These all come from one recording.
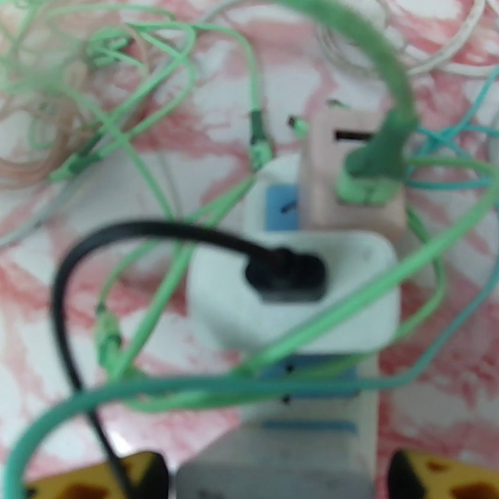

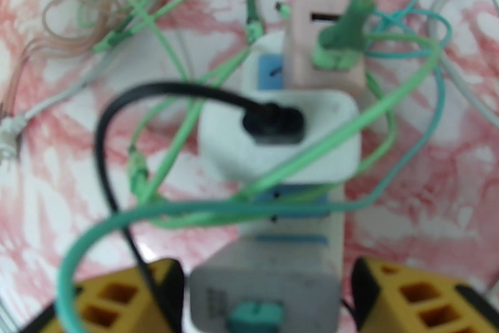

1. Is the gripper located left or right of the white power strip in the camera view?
left
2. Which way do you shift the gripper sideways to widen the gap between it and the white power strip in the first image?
left
